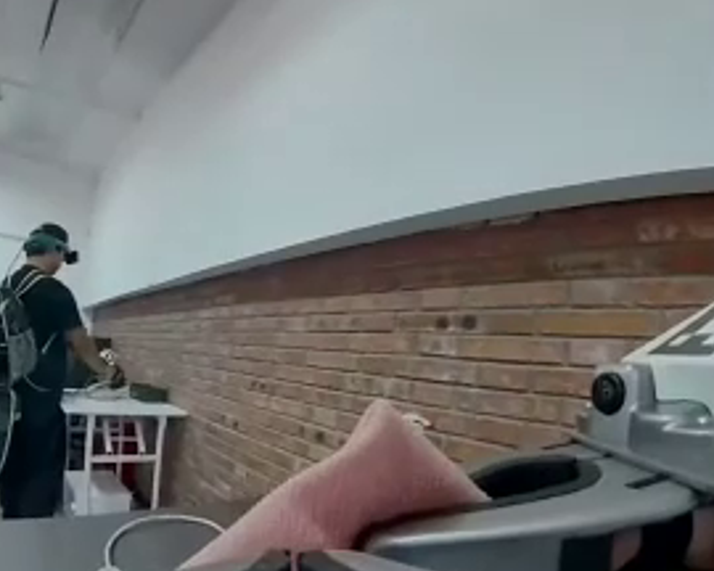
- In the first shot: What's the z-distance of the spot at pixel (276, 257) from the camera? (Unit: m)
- 1.44 meters.
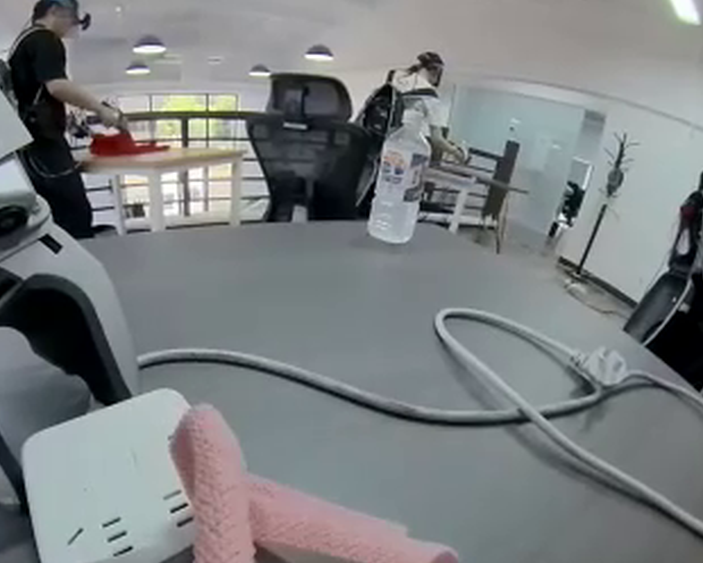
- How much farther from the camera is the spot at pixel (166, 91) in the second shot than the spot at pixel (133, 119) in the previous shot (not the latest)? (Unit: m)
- 0.76 meters.
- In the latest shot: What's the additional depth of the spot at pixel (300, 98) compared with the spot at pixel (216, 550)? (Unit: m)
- 1.19 meters.
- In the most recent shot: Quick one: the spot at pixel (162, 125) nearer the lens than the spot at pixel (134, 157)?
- No.
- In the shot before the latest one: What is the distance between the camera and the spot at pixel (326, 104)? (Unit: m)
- 1.31 meters.
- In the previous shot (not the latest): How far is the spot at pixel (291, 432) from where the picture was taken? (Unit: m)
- 1.29 meters.
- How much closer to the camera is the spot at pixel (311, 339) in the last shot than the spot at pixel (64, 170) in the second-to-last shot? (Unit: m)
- 3.69 meters.
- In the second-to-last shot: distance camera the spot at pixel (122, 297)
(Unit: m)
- 2.79 meters.
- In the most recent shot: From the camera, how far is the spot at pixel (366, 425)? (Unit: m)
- 0.20 meters.
